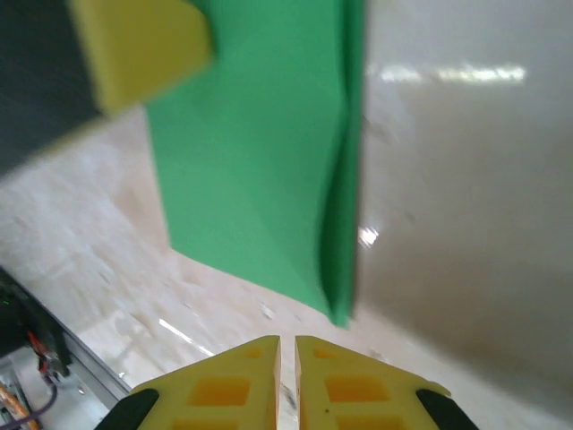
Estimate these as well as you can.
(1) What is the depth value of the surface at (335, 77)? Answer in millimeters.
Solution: around 85 mm
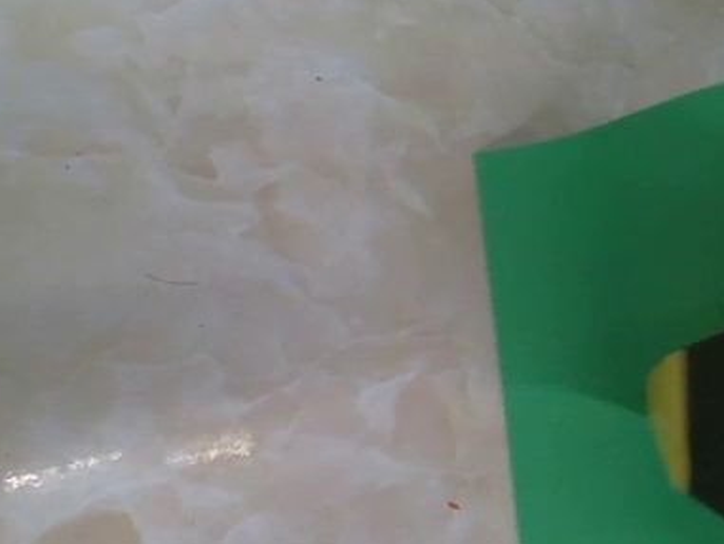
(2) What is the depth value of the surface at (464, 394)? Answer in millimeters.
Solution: around 228 mm
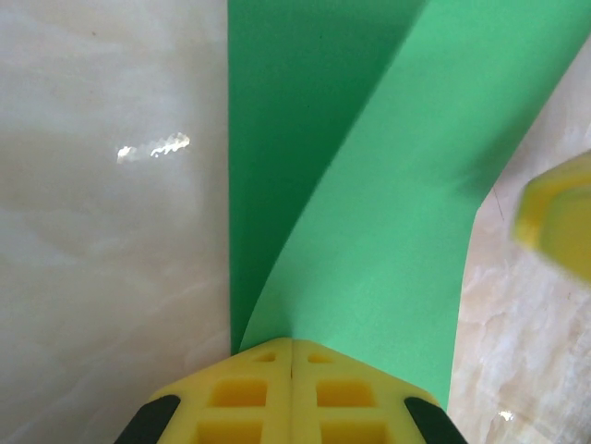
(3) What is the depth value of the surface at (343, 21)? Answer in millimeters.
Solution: around 83 mm
